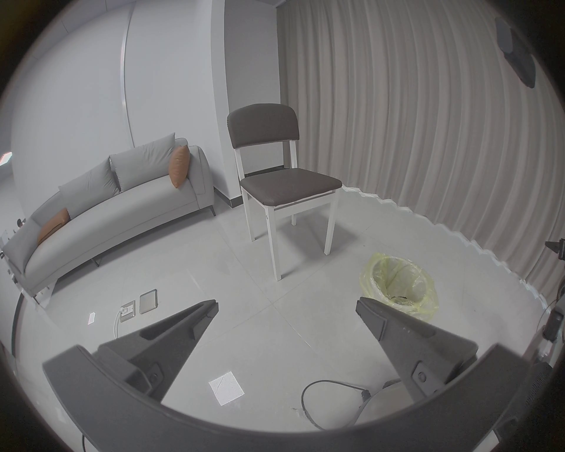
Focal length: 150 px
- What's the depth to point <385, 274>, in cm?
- About 54.1 cm from the camera.
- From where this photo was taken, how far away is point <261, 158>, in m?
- The depth is 2.179 m.
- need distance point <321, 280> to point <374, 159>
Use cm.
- Best guess: 136.6 cm.
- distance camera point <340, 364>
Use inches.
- 16.5 in or so.
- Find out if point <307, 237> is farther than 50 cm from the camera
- yes
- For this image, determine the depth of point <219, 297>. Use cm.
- Depth: 67.5 cm.
